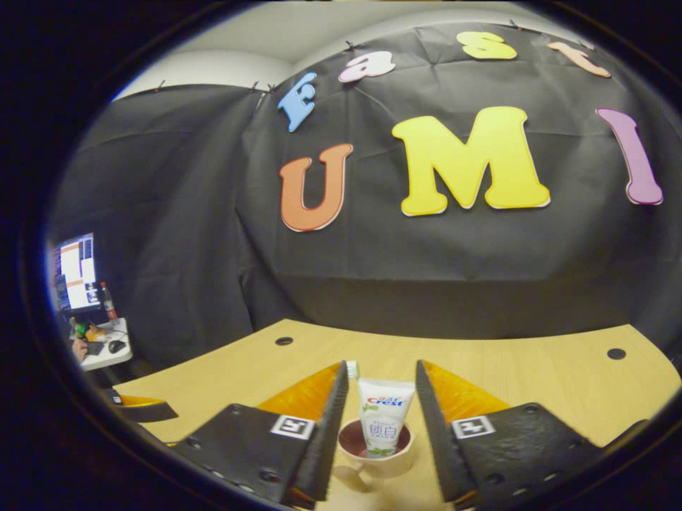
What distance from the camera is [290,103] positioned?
35.49 inches

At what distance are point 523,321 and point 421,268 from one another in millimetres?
294

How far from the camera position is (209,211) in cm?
96.9

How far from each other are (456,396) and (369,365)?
1.365 ft

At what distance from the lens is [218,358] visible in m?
0.503

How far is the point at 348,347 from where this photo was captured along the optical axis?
550mm

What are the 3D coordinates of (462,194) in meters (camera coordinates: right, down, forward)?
(0.270, -0.162, 0.455)

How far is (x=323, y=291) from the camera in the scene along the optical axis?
0.705 m

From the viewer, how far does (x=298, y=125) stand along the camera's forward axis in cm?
83.7

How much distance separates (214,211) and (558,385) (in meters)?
1.370

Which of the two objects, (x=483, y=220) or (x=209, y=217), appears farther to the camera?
(x=209, y=217)

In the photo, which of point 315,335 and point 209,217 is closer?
point 315,335

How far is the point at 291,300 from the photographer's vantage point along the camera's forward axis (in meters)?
0.815

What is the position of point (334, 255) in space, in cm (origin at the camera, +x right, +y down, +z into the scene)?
(-2.0, -0.1, 67.5)

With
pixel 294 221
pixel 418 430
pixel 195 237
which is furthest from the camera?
pixel 195 237

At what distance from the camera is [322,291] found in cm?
70.9

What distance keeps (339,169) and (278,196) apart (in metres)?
0.317
